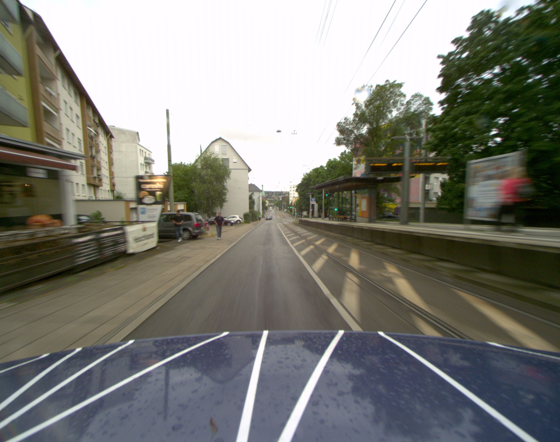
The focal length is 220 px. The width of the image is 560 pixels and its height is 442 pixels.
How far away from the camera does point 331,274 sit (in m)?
8.27

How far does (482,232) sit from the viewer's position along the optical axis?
23.8 feet

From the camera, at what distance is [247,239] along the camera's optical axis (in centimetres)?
1521

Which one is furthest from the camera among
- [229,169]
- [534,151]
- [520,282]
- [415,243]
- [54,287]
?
[229,169]

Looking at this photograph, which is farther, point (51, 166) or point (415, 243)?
point (415, 243)

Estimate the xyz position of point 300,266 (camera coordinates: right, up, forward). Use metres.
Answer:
(0.83, -1.91, 9.53)

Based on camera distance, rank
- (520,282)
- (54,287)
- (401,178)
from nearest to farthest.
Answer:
(520,282)
(54,287)
(401,178)

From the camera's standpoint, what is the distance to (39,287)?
4234 mm

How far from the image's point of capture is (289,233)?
3084 centimetres

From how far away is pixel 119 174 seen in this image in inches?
1999

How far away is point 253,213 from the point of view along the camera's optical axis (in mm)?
50595

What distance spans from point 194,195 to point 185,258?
1503 inches

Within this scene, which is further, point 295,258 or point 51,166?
point 295,258

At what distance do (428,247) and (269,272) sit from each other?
19.3 ft

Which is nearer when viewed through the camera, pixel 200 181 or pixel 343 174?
pixel 200 181

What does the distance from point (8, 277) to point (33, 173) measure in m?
4.21

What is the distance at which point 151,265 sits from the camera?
7192 mm

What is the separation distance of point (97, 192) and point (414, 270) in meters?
41.1

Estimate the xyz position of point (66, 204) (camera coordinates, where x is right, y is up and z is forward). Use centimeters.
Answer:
(-834, 66, 818)

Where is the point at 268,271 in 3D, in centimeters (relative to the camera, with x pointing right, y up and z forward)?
(-50, -196, 870)

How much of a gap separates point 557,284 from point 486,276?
6.12 feet

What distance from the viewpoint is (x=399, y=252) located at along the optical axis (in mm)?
8987

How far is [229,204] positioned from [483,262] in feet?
141
